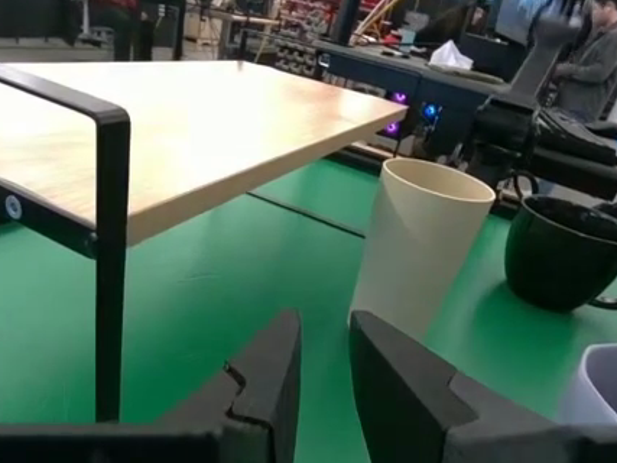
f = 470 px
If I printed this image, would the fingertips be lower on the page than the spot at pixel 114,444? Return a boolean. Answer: False
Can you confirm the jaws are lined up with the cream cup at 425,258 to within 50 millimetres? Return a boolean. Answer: False
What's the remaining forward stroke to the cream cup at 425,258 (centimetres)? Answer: About 19.0 centimetres
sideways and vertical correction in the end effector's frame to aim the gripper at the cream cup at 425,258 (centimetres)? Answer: Right: 8.2 centimetres and down: 5.6 centimetres
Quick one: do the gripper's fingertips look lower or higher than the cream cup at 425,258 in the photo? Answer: Lower
